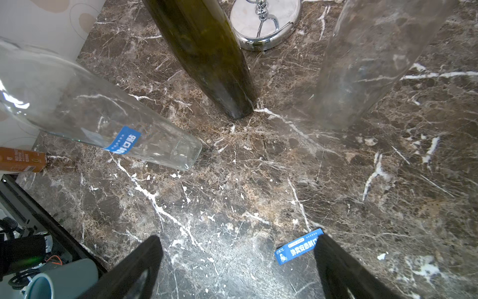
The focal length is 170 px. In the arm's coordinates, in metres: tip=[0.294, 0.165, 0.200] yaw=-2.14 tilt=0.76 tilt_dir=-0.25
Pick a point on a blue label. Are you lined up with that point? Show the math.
Blue label: at (128, 135)
Spot straight below the gripper: (272, 212)
Error right in the picture ≈ -0.130 m
Error up in the picture ≈ 0.081 m
Picture right, in the arm's axes = (cos(yaw), sin(yaw)) = (cos(-2.14), sin(-2.14)) = (-0.539, -0.842)
Picture up, in the arm's axes = (-sin(yaw), cos(yaw)) = (0.842, -0.539)
Move = error right · picture right + error up · picture up = -0.130 · (-0.539, -0.842) + 0.081 · (0.842, -0.539) = (0.138, 0.066) m
Goal = tip + move = (0.294, 0.165) + (0.138, 0.066) = (0.432, 0.231) m
Length of the move = √(0.138² + 0.066²) = 0.153 m
Lined up (within 0.02 m)? 0.153 ≥ 0.02, so no
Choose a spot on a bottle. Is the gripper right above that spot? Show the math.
Bottle: at (193, 24)
Spot straight below the gripper: (272, 212)
Error right in the picture ≈ -0.044 m
Error up in the picture ≈ 0.162 m
Picture right, in the arm's axes = (cos(yaw), sin(yaw)) = (cos(-2.14), sin(-2.14)) = (-0.539, -0.842)
Picture up, in the arm's axes = (-sin(yaw), cos(yaw)) = (0.842, -0.539)
Move = error right · picture right + error up · picture up = -0.044 · (-0.539, -0.842) + 0.162 · (0.842, -0.539) = (0.160, -0.050) m
Goal = tip + move = (0.294, 0.165) + (0.160, -0.050) = (0.454, 0.115) m
Length of the move = √(0.160² + (-0.050)²) = 0.168 m
Lined up (within 0.02 m)? 0.168 ≥ 0.02, so no
